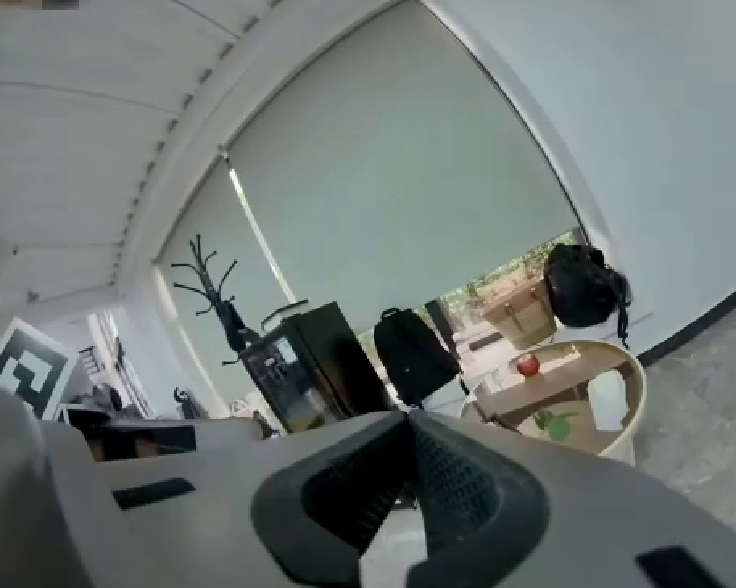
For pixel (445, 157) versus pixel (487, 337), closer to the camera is pixel (445, 157).
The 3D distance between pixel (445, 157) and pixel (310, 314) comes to one hundred five centimetres.
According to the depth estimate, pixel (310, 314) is one hundred twelve centimetres from the camera.
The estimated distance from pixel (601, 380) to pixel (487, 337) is ninety-four centimetres.
